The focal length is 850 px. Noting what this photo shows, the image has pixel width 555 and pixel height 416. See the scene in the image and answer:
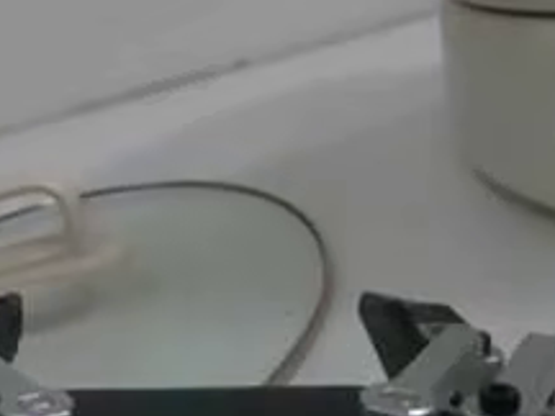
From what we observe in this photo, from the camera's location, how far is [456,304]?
1.086 ft

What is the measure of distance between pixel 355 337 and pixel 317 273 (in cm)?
4.7

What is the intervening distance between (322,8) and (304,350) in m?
0.460

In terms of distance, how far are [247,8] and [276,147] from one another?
0.758ft

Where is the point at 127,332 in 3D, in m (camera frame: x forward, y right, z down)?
(0.356, -0.064, 0.052)

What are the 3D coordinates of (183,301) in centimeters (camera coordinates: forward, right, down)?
(36.9, -4.2, 4.0)

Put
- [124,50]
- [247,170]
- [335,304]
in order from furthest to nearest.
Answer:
[124,50] > [247,170] > [335,304]

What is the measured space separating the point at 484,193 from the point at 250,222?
0.360 ft

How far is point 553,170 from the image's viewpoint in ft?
1.097

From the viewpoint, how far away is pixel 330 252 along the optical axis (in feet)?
1.267

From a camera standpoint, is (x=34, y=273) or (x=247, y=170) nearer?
(x=34, y=273)

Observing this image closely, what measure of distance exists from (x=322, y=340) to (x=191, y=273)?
86 mm

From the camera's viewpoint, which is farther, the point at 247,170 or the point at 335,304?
the point at 247,170

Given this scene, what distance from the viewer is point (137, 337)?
0.353 meters

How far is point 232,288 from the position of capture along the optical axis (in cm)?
37.0

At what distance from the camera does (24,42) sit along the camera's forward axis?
69.7cm

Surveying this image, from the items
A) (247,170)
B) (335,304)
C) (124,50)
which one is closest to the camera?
(335,304)

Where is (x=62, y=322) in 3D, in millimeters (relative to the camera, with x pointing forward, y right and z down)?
(377, -97, 51)

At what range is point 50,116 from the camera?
2.375 feet

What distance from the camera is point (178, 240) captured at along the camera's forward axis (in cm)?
42.4

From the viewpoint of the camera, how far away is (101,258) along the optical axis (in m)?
0.361

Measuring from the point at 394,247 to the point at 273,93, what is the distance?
0.276 m
